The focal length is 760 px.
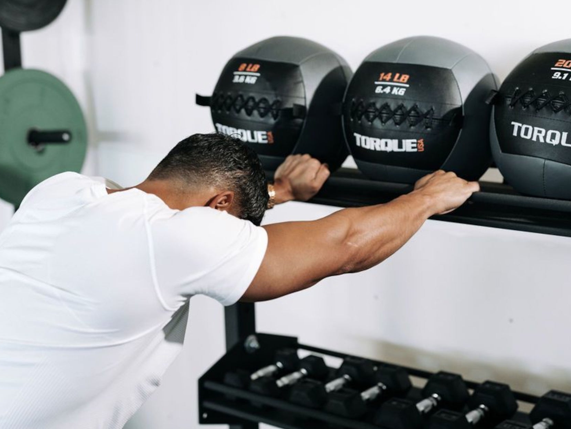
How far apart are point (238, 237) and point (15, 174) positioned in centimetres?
148

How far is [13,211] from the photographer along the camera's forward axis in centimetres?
281

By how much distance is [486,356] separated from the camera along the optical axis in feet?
6.91

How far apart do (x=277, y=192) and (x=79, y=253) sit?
549 mm

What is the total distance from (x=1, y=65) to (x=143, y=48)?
0.60 m

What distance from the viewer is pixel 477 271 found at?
6.84ft

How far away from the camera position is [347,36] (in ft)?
7.17

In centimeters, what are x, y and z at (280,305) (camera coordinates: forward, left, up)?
(255, 2, -30)

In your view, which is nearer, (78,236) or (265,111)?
(78,236)

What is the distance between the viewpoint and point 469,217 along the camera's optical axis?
1.48 m

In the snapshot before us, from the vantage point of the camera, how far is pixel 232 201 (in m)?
1.42

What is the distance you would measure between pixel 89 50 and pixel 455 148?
186cm

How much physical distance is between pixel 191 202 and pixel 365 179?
0.46m

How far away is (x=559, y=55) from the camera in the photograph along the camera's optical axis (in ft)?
4.49

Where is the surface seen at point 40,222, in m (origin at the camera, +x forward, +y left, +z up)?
(1.36, 0.44, -0.01)

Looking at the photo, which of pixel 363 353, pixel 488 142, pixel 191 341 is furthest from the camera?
pixel 191 341

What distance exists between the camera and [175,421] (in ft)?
9.50

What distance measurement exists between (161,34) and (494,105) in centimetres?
153

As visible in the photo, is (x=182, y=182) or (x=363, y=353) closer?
(x=182, y=182)

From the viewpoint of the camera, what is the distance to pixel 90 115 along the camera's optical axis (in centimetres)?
299

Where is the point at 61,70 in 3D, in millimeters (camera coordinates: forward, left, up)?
(2962, 874, 563)

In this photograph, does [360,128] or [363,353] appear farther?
[363,353]

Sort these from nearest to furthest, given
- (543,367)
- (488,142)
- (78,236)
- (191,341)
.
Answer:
1. (78,236)
2. (488,142)
3. (543,367)
4. (191,341)
